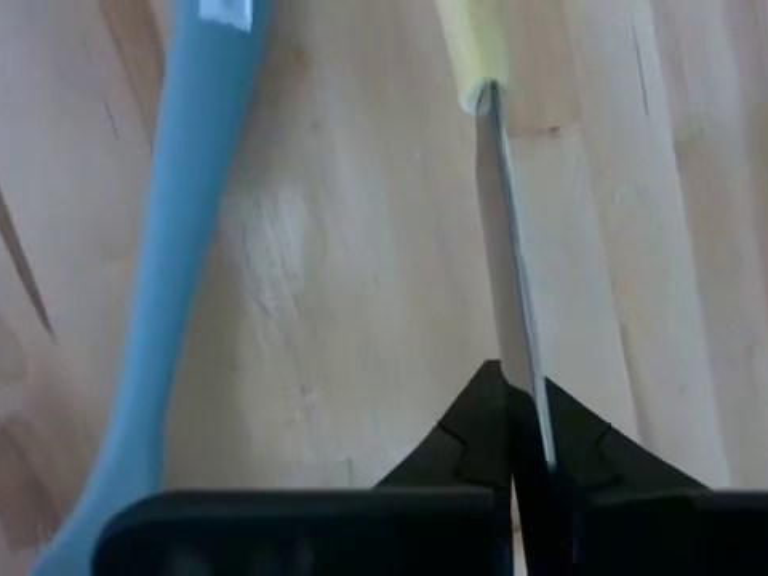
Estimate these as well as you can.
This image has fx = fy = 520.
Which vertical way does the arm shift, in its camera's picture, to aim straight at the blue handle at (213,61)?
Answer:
up
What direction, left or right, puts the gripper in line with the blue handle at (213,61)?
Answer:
left
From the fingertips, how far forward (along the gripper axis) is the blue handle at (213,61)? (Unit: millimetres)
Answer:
43 millimetres
